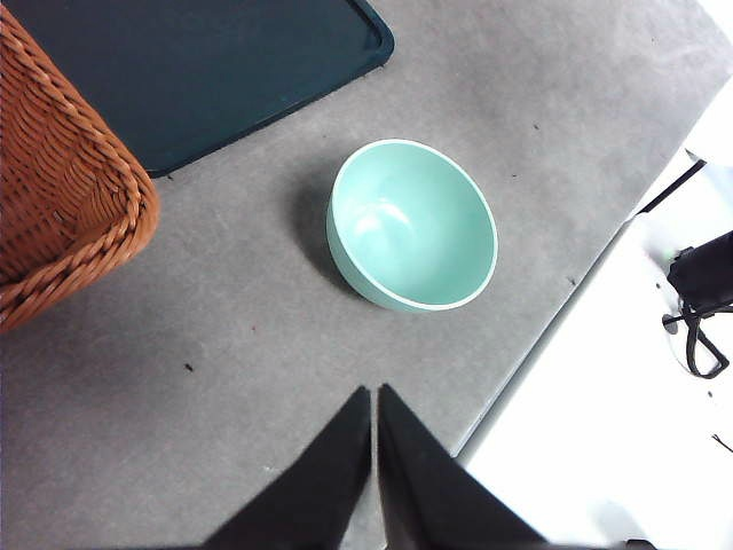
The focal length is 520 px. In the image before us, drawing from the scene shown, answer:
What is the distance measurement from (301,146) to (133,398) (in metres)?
0.206

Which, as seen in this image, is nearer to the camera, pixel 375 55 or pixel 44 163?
pixel 44 163

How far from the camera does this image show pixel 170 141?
13.22 inches

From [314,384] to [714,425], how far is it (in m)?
0.364

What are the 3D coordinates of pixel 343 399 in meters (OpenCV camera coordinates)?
(-0.020, 0.077, 0.326)

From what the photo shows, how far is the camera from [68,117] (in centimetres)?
25.6

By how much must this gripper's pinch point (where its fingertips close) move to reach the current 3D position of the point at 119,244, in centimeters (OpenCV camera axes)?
(-12.1, -4.4, 12.2)

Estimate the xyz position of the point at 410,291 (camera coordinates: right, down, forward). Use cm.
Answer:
(2.5, 1.1, 36.5)

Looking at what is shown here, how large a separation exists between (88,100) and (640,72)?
1.961 ft

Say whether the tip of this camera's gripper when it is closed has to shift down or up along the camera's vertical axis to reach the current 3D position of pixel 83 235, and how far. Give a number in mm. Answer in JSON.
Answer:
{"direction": "up", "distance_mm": 51}

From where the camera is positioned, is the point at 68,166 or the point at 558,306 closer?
the point at 68,166

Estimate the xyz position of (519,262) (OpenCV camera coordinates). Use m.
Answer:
(0.120, -0.011, 0.432)

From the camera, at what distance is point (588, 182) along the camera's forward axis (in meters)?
0.507

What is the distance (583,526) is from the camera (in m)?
0.363

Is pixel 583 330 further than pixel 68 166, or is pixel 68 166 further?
pixel 583 330

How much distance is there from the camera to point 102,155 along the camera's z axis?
25.6 cm

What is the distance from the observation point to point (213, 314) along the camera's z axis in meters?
0.311

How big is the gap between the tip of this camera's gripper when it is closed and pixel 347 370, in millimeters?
214

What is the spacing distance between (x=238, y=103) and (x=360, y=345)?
7.50 inches

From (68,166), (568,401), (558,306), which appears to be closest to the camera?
(68,166)

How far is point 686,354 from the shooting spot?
47.2 cm

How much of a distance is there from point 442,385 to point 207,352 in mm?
158

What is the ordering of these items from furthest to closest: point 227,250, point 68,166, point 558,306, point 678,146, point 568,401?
1. point 678,146
2. point 558,306
3. point 568,401
4. point 227,250
5. point 68,166

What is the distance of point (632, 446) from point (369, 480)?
1.188ft

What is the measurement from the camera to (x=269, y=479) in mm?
292

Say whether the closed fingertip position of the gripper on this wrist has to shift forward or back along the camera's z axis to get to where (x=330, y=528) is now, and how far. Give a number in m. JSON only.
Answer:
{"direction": "back", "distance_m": 0.051}

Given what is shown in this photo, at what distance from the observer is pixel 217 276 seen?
32.0 centimetres
